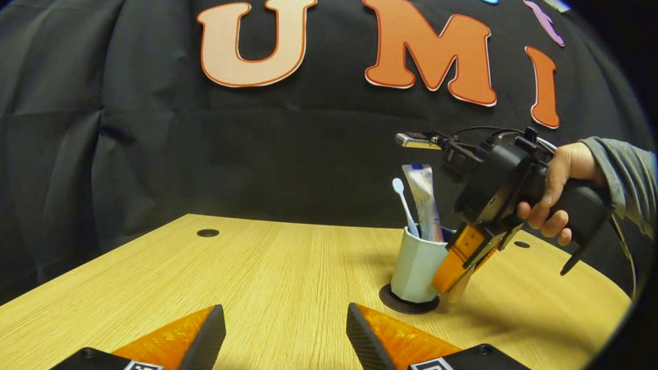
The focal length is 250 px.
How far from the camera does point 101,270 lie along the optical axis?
0.270 metres

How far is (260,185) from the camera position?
602 millimetres

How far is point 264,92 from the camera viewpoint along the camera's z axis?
524 millimetres

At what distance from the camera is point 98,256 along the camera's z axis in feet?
1.421

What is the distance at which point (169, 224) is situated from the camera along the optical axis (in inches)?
22.05

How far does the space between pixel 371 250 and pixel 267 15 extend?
2.191 feet

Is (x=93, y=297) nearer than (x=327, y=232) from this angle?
Yes

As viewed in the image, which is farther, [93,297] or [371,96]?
[371,96]

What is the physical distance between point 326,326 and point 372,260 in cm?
23.0

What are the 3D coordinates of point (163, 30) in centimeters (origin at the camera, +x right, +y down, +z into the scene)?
(-39.3, -48.0, 42.0)

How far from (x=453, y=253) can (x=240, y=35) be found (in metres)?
0.640

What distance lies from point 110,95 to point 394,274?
747mm

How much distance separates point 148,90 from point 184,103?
10.8cm

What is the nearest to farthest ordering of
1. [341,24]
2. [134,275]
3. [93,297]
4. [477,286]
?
[93,297]
[134,275]
[477,286]
[341,24]

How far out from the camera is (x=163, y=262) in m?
0.360

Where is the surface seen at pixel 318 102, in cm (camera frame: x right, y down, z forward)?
(-1.7, -21.3, 53.6)

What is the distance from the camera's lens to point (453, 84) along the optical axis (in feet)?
1.707

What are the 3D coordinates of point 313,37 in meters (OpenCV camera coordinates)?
(-0.017, -0.385, 0.479)

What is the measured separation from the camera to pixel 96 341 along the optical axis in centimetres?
12.6

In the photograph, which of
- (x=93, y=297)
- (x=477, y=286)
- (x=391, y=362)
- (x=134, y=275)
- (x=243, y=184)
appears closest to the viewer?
(x=391, y=362)

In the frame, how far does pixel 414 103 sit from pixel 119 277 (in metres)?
0.724

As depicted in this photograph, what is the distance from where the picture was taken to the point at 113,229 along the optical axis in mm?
468

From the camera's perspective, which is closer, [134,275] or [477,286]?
[134,275]
